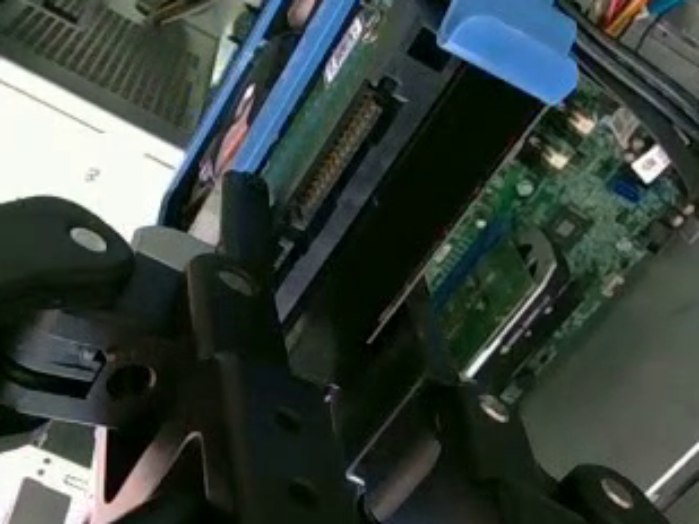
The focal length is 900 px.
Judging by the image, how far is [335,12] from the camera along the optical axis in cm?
15.2

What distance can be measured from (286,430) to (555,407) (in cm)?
44.5

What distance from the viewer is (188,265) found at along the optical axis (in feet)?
0.38

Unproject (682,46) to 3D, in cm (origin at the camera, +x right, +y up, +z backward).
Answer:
(13.9, 9.0, -40.1)

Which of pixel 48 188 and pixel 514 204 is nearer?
pixel 48 188

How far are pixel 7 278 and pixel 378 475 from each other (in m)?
0.06

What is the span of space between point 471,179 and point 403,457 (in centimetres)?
4.2

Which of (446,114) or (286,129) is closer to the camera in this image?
(446,114)

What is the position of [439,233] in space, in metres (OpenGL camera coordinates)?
(0.013, 0.004, -0.139)

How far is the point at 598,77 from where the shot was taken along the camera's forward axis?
1.265 feet

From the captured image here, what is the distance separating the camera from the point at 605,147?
0.47m

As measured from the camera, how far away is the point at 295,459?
85 millimetres

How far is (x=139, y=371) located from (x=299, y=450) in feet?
0.10

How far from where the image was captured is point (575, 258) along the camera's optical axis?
1.638 ft

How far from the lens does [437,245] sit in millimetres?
140

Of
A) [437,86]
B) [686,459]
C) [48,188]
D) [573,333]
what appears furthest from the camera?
[573,333]

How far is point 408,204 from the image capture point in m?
0.14

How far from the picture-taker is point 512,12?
12.7 cm

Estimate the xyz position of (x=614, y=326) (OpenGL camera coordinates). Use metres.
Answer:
(0.142, -0.036, -0.501)

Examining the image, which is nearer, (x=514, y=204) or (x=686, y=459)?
(x=686, y=459)

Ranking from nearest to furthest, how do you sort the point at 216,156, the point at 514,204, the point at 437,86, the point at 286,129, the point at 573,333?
the point at 437,86, the point at 286,129, the point at 216,156, the point at 514,204, the point at 573,333

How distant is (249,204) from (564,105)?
13.45 inches

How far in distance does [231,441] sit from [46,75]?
244mm
